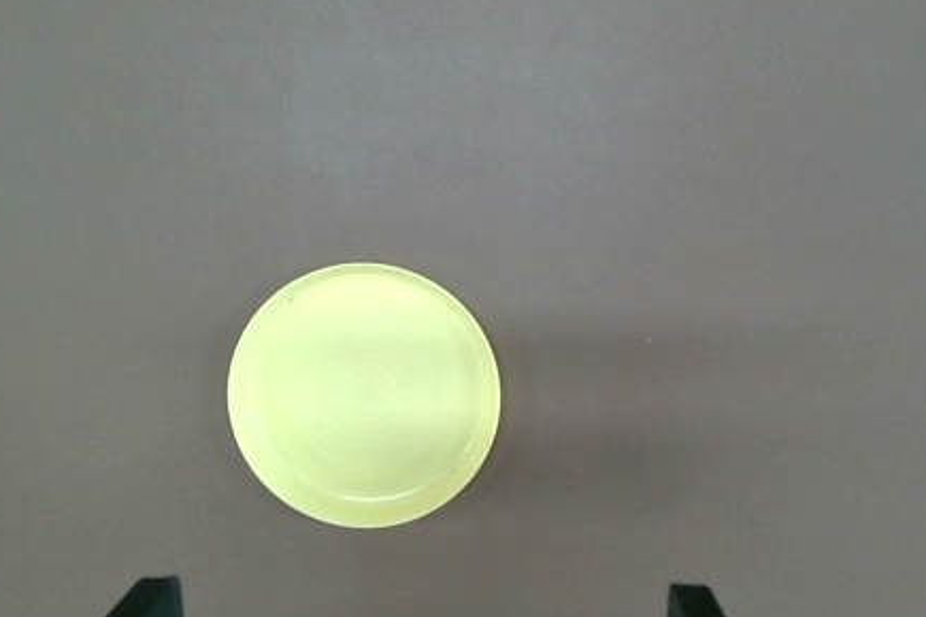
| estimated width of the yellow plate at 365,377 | 19 cm. |
